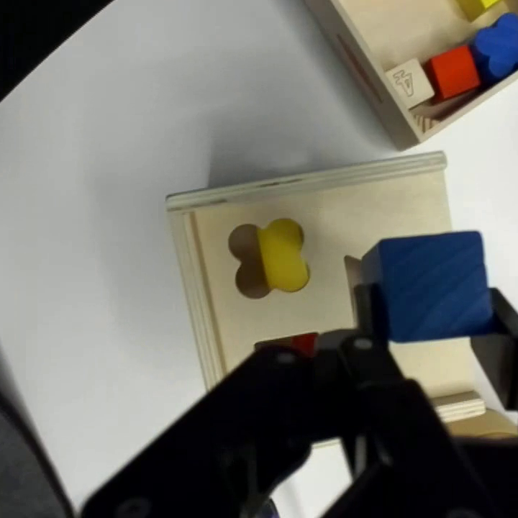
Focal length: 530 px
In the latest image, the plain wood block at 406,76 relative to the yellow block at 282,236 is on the right.
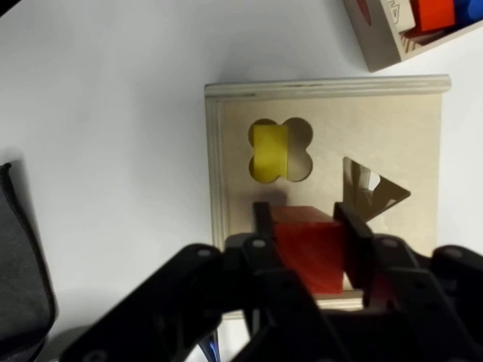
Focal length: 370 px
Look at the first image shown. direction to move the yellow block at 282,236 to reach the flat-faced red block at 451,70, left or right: right
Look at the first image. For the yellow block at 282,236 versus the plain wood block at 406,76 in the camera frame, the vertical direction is down.
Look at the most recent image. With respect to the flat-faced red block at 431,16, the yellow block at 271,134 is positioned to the left in the frame.
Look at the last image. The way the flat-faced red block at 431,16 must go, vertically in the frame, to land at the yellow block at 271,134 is down.
